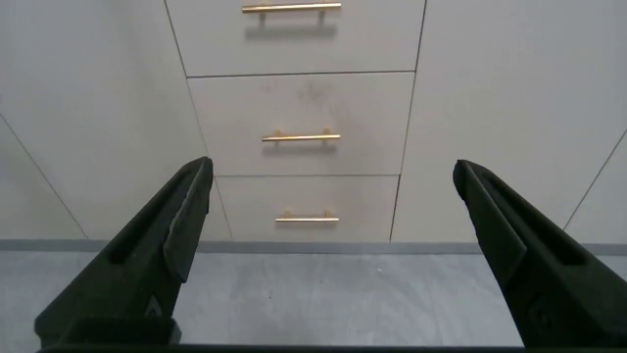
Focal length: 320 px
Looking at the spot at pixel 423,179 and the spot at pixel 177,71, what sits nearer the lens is the spot at pixel 177,71.
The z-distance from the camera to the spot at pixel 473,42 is 51.7 cm.
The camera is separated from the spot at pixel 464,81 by 56.0 cm.
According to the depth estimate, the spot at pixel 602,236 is 84.0 cm from the camera.
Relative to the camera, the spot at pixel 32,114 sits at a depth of 64.4 cm.
